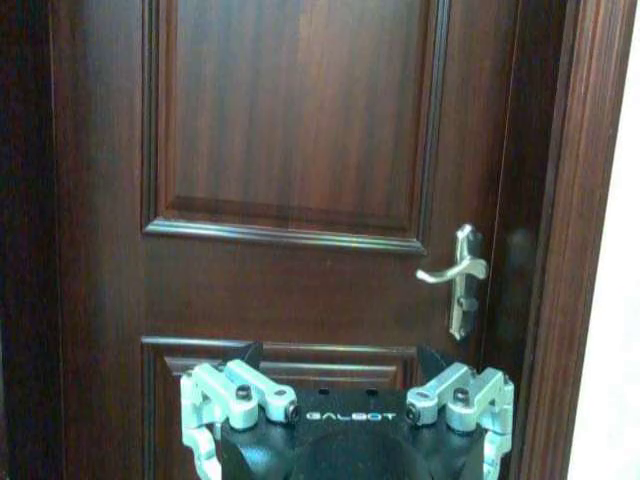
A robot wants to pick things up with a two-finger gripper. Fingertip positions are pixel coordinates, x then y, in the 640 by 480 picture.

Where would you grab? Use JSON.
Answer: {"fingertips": [[448, 248], [450, 284]]}

